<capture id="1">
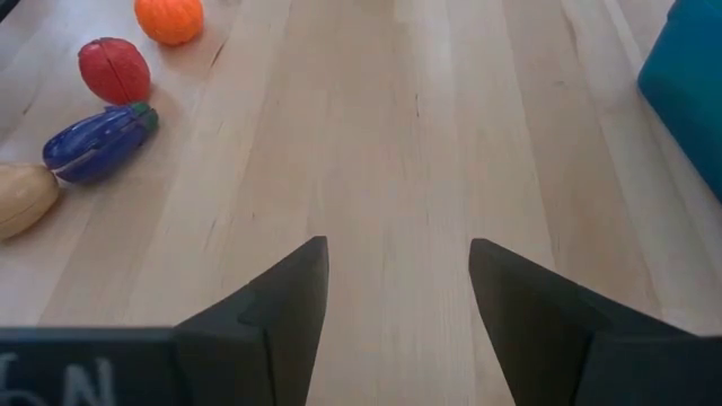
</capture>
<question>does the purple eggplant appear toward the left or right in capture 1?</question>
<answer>Left</answer>
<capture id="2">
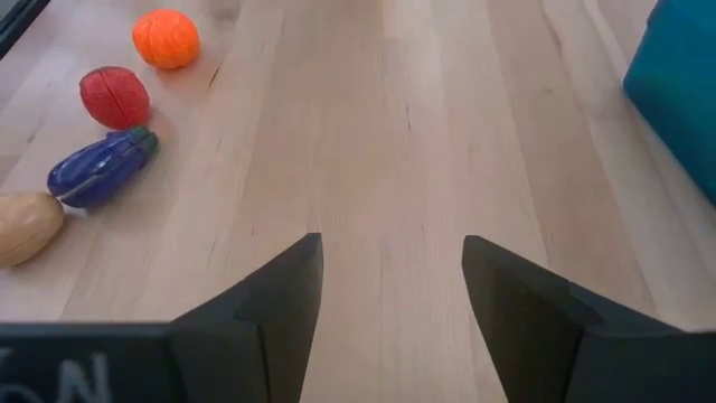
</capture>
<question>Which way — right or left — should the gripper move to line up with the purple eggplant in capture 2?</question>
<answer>Left</answer>
